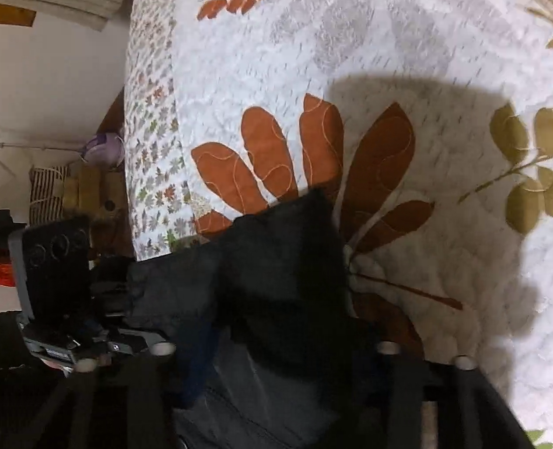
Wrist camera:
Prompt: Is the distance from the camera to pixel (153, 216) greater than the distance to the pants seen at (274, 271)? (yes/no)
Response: yes

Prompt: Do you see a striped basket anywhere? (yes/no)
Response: yes

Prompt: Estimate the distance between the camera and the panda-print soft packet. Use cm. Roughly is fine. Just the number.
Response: no panda-print soft packet visible

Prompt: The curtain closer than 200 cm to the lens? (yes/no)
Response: not in view

